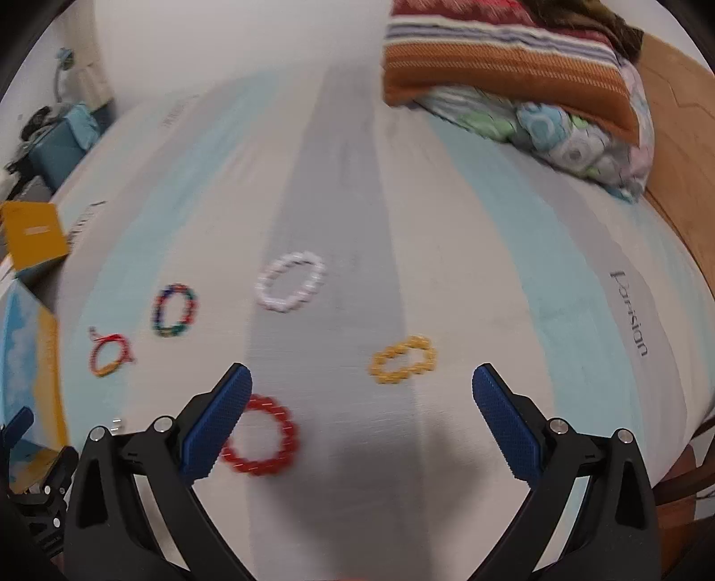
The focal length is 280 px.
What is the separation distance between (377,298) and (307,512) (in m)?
0.210

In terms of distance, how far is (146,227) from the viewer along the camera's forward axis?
1.098ft

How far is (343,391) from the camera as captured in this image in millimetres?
222

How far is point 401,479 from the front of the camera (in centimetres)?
18.2

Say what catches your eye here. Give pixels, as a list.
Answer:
- yellow bead ring (402,359)
- red bead bracelet (259,436)

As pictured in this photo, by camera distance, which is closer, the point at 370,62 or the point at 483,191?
the point at 483,191

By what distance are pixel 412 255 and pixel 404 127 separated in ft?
1.330

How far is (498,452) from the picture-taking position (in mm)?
190

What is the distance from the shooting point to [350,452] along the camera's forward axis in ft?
0.637

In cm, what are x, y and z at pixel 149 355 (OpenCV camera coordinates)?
(-22.7, 6.8, 22.1)

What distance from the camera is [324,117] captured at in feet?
1.812

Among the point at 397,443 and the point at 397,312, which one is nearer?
the point at 397,443

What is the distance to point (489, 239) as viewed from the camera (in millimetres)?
328

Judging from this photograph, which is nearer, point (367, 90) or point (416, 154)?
point (416, 154)

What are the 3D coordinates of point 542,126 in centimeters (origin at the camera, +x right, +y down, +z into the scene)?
(38.5, -35.6, 42.4)

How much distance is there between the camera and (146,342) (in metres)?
0.227

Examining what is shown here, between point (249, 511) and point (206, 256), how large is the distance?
0.283 meters

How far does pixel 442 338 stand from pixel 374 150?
0.374m
